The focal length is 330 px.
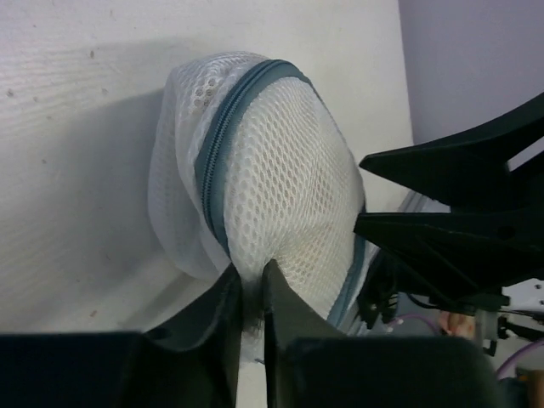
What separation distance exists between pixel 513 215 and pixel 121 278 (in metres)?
0.209

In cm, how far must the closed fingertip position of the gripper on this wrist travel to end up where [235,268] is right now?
2.5

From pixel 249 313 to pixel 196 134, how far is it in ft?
0.231

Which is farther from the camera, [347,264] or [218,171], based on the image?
[347,264]

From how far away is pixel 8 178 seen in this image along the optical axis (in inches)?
5.58

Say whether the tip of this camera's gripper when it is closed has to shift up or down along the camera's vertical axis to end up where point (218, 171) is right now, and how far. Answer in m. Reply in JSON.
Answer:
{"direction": "up", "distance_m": 0.037}

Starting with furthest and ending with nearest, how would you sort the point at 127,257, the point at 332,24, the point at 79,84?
the point at 332,24 → the point at 127,257 → the point at 79,84

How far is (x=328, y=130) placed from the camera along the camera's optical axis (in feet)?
0.565

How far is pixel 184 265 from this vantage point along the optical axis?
7.65 inches

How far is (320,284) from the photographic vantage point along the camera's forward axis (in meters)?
0.169

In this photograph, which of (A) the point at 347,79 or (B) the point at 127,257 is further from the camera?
(A) the point at 347,79

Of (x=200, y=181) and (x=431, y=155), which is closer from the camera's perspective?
(x=200, y=181)

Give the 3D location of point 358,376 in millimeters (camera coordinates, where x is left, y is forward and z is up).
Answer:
(-8, 31, -16)

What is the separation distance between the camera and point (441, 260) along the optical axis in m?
0.197

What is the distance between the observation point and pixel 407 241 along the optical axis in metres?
0.198

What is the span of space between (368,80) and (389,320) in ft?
1.215

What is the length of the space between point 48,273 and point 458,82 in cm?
67.1

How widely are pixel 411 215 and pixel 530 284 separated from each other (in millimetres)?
314

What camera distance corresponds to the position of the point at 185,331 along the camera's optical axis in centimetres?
7.2

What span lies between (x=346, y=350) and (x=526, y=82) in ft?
2.268

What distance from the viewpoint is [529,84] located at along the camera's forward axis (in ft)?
1.786

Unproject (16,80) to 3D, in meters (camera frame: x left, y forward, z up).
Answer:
(0.114, 0.143, 0.055)

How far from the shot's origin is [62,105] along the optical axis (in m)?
0.157

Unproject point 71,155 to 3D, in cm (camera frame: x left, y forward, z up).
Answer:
(10.1, 16.1, 2.5)

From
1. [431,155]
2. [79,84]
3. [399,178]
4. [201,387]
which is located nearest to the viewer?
[201,387]

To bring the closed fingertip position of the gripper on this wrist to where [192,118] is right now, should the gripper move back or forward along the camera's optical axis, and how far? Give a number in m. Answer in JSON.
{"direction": "back", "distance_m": 0.019}

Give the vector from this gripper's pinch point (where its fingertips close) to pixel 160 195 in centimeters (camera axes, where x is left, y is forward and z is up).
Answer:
(5.1, 2.0, 3.0)
